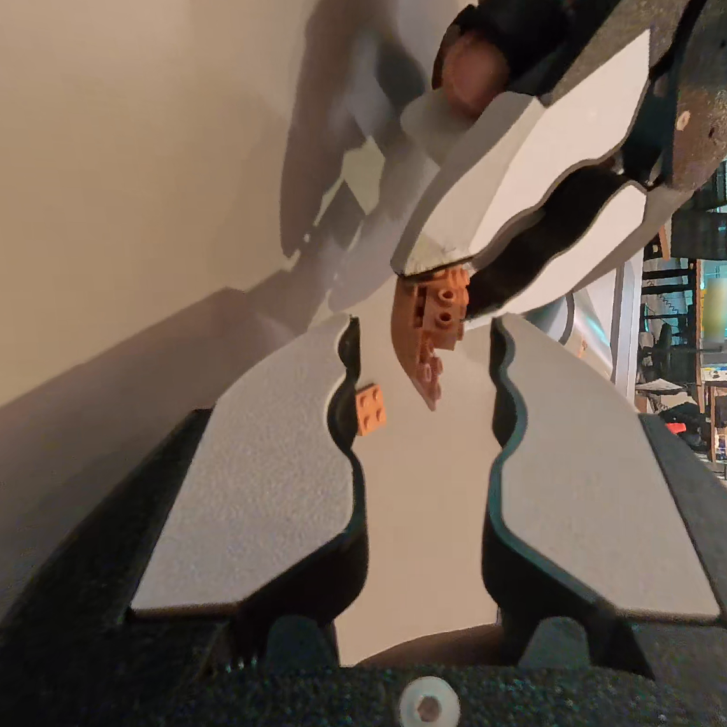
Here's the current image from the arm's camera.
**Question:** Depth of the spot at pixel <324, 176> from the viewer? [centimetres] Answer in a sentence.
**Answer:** Relative to the camera, the spot at pixel <324, 176> sits at a depth of 18.3 cm.

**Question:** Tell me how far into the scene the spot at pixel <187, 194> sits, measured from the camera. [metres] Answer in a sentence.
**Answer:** Along the camera's viewing axis, the spot at pixel <187, 194> is 0.141 m out.

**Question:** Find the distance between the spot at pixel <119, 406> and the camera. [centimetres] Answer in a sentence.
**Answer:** In camera coordinates, the spot at pixel <119, 406> has a depth of 12.7 cm.

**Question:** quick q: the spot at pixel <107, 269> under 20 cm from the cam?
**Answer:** yes

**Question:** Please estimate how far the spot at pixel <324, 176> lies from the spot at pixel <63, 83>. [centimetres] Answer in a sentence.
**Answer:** distance from the spot at pixel <324, 176> to the spot at pixel <63, 83> is roughly 8.3 cm

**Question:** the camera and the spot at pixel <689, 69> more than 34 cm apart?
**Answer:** no

